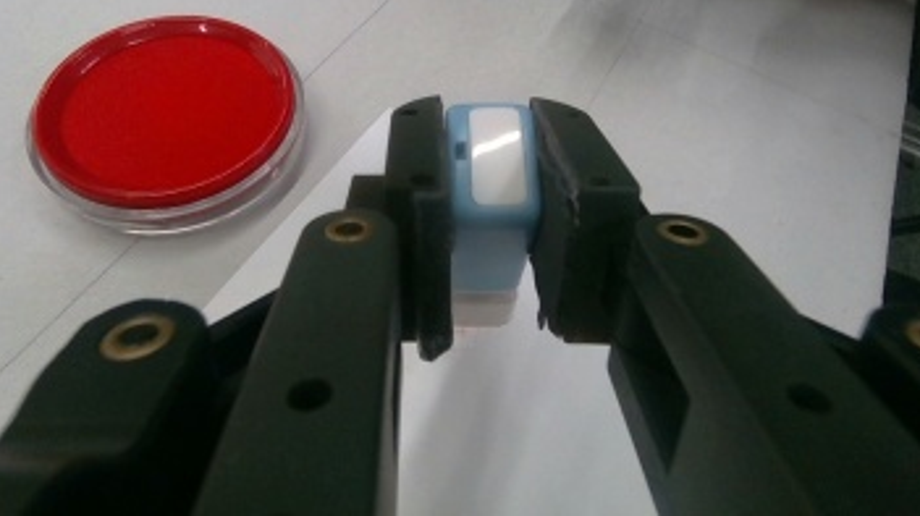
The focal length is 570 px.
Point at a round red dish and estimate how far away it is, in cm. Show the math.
Pixel: (166, 116)
Opposite edges: (38, 100), (297, 137)
Size in the image = √((297 - 38)² + (137 - 100)²) = 262 px
Actual size ≈ 7.6 cm
Depth = focal length · actual size / size in the image = 570 · 7.6 / 262 = 16.5 cm
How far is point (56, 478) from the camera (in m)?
0.040
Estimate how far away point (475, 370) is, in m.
0.152
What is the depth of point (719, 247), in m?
0.073
